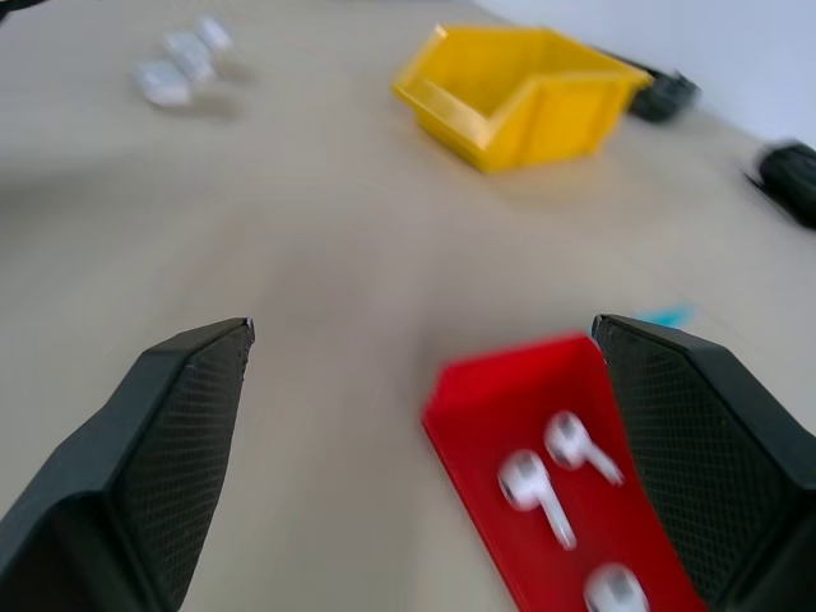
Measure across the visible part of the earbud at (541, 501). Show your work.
Physical span ≈ 1.5 cm
Edges: (520, 511), (555, 495)
Span in the image = sqrt((555 - 520)^2 + (511 - 495)^2) = 38 px
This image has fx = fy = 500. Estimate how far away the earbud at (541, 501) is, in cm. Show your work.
Depth = focal length * physical span / span in the image = 500 * 1.5 / 38 = 19.7 cm
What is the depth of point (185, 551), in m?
0.07
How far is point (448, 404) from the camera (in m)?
0.23
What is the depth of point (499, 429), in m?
0.22
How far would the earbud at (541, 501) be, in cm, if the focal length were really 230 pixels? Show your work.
Depth = focal length * physical span / span in the image = 230 * 1.5 / 38 = 9.1 cm
